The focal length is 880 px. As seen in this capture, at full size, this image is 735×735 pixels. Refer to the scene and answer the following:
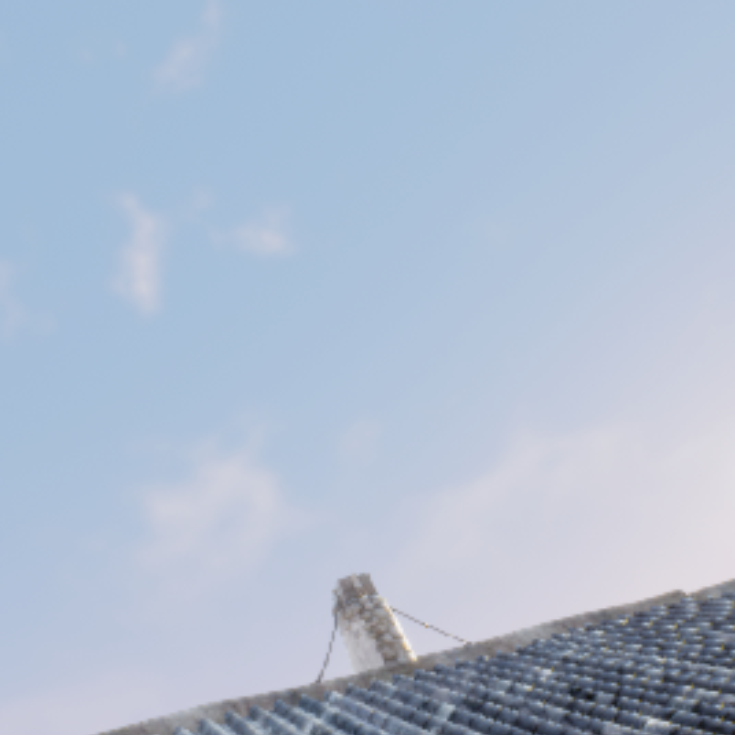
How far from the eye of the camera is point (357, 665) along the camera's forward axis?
10.6 metres

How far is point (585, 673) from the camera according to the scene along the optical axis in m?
5.76

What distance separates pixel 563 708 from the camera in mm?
5010

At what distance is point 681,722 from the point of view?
14.2 feet

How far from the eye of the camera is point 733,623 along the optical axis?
6408 millimetres

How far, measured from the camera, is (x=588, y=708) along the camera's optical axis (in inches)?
190

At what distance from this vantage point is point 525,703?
514 cm

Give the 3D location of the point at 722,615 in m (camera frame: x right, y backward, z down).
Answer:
(2.95, -6.77, 2.12)

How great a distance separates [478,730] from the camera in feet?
15.9

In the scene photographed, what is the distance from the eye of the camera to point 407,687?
6.29 metres
